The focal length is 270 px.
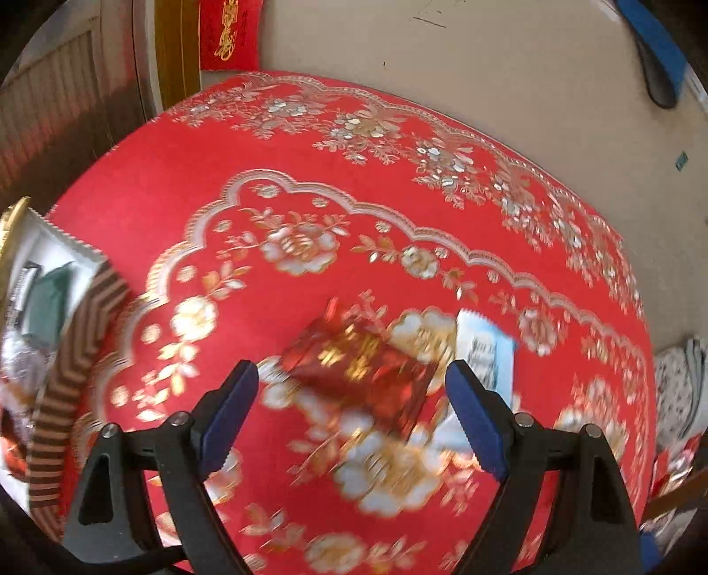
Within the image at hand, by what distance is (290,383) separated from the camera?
0.441 ft

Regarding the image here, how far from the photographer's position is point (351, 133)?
265 millimetres

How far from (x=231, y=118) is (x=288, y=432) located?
0.325m

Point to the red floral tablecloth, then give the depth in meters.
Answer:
[310,146], 0.238 meters

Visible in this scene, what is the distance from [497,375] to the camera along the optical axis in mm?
136

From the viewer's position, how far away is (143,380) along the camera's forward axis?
0.115 m

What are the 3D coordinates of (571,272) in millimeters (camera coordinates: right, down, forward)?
(254, -23, 237)

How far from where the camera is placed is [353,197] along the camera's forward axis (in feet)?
0.693

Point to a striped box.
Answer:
[71, 376]

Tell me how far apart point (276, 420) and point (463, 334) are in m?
0.121

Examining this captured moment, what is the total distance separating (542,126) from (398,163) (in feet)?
1.054

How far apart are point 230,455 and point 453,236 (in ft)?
0.723

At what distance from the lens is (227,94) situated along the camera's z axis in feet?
0.942

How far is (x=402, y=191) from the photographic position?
0.228m

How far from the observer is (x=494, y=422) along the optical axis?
0.069m

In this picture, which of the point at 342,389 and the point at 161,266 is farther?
the point at 161,266

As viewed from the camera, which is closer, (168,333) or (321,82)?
(168,333)

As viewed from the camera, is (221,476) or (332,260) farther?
(332,260)

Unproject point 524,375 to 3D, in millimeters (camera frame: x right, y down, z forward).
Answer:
(127, 61, 163)

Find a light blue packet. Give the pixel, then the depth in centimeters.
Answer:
(487,350), 14.8 centimeters
